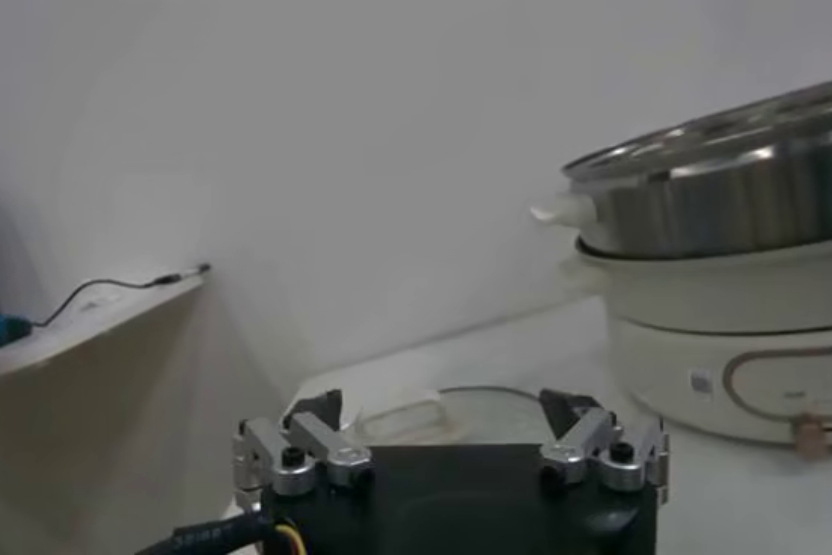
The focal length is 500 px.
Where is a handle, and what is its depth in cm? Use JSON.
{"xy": [567, 210], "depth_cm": 39.8}
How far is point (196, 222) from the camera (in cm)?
75.3
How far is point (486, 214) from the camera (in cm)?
73.2
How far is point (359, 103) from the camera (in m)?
0.70
